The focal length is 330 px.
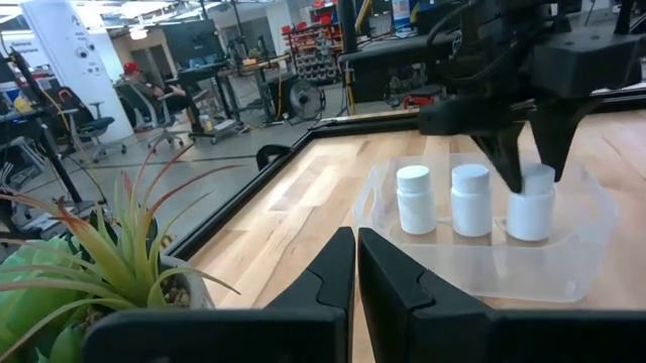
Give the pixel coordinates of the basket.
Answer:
(584, 218)

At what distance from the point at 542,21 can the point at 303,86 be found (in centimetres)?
352.1

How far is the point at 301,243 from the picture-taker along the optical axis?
0.39m

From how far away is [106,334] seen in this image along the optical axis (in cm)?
3.5

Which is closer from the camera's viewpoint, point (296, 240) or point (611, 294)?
point (611, 294)

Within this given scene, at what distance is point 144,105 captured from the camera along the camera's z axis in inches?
149.79

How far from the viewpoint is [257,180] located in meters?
0.58

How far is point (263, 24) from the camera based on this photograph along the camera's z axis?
153.73 inches

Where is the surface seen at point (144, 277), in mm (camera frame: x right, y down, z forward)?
(-81, 42, 145)

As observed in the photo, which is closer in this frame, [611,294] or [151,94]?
[611,294]

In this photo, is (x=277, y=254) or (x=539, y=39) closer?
(x=539, y=39)

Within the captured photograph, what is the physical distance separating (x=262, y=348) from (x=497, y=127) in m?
0.30

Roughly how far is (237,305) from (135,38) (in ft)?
15.16

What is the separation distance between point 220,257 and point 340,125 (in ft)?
1.51

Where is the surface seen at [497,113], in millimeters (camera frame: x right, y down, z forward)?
(147, -62, 280)

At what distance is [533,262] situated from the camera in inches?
9.75

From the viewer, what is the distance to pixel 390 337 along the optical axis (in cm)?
7.0

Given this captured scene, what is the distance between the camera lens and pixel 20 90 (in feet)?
7.82
